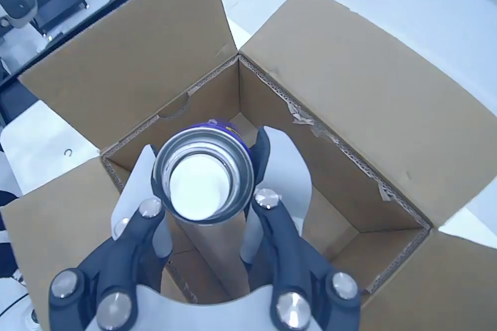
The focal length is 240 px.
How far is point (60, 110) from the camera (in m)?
0.255
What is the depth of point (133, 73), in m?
0.273
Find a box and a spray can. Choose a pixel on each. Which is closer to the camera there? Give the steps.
Box: pixel (396, 146), depth ≈ 24.7 cm
Spray can: pixel (203, 171), depth ≈ 9.7 cm
Depths: 9.7 < 24.7
Closer to the camera: spray can
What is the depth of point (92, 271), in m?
0.073
